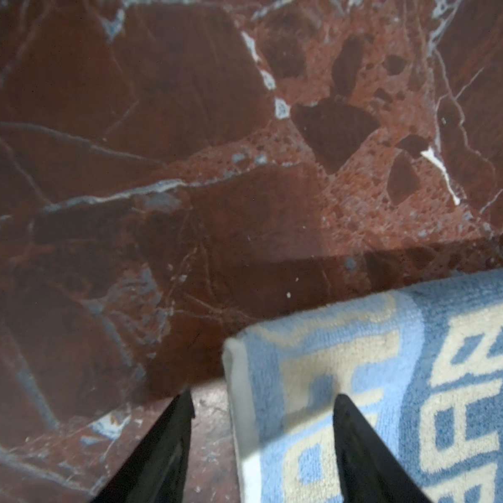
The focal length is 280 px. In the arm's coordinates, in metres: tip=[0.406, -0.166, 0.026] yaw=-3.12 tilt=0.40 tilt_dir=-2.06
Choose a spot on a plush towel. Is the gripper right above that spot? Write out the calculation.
Plush towel: at (502, 372)
Spot straight below the gripper: (259, 413)
Gap right in the image ~ 0.108 m
Gap up in the image ~ -0.002 m
Image right, in the arm's axes = (cos(yaw), sin(yaw)) = (cos(-3.12), sin(-3.12)) = (-1.000, -0.022)
Image up, in the arm's axes = (-sin(yaw), cos(yaw)) = (0.022, -1.000)
Move = gap right * image right + gap up * image up = 0.108 * (-1.000, -0.022) + (-0.002) * (0.022, -1.000) = (-0.108, 0.000) m
Target = tip + move = (0.406, -0.166) + (-0.108, 0.000) = (0.298, -0.166) m
Distance to move = sqrt((-0.108)**2 + 0.000**2) = 0.108 m
Lined up (within 0.02 m)? 0.108 >= 0.02, so no
